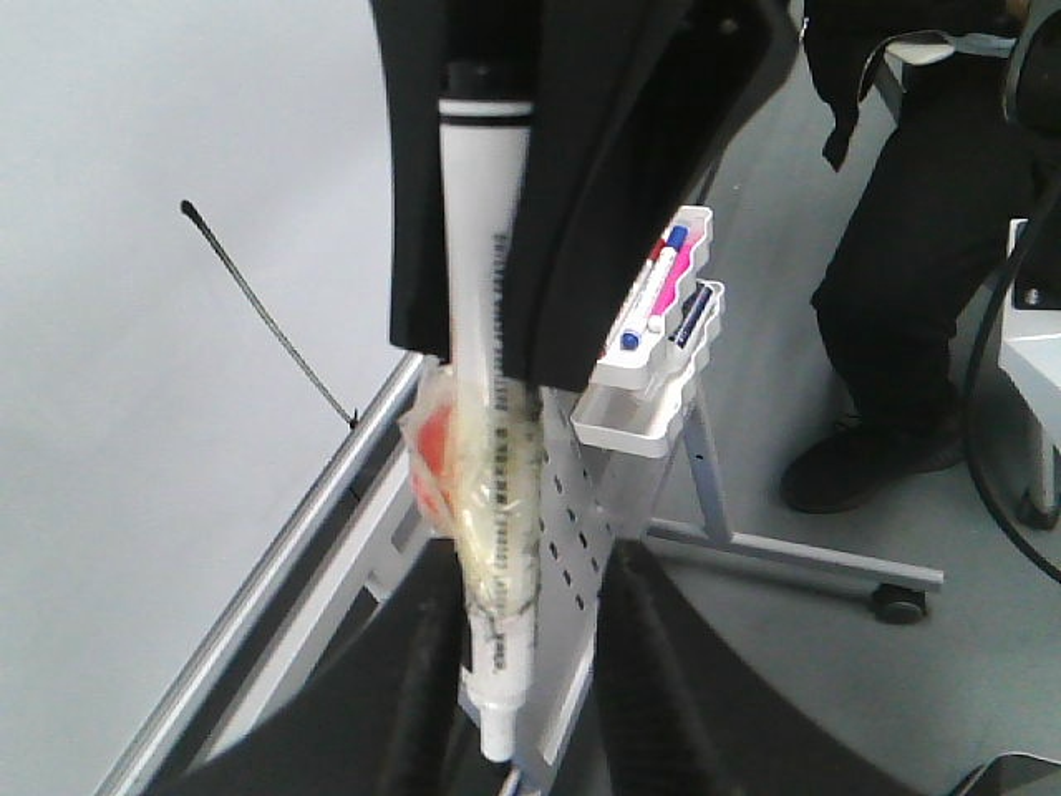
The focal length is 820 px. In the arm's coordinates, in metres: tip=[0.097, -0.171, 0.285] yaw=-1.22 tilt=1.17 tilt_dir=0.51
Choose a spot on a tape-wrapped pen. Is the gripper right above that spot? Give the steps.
Tape-wrapped pen: pixel (484, 218)
Where the gripper would land: (528, 597)
Error right in the picture ≈ 0.014 m (measured parallel to the ground, though from here the point appears left of the landing spot)
Error up in the picture ≈ 0.008 m
Picture right, in the arm's axes = (cos(yaw), sin(yaw)) = (cos(-1.22), sin(-1.22)) = (0.344, -0.939)
Picture up, in the arm's axes = (-sin(yaw), cos(yaw)) = (0.939, 0.344)
Move = error right × picture right + error up × picture up = 0.014 × (0.344, -0.939) + 0.008 × (0.939, 0.344) = (0.012, -0.010) m
Goal = tip + move = (0.097, -0.171) + (0.012, -0.010) = (0.109, -0.181) m
Length of the move = √(0.012² + (-0.010)²) = 0.016 m
Lined up (within 0.02 m)? 0.016 < 0.02, so yes
